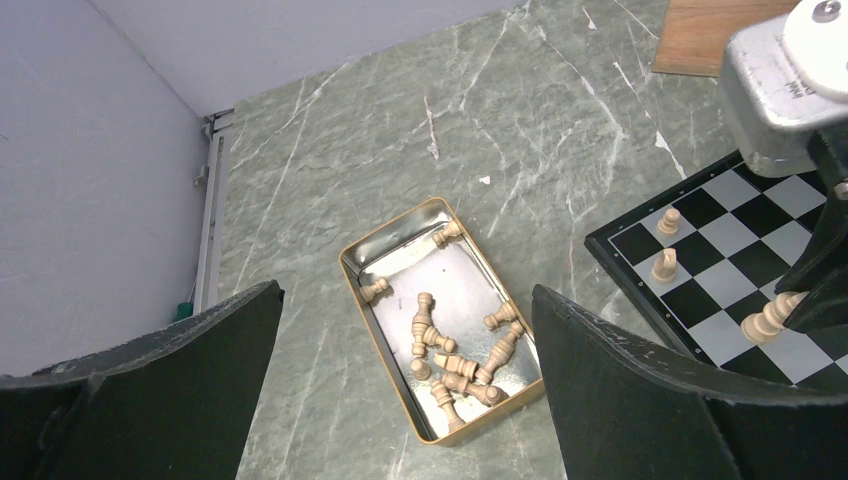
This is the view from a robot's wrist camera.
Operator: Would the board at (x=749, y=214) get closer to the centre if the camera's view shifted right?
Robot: yes
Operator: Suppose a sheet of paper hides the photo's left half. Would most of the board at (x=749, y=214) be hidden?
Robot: no
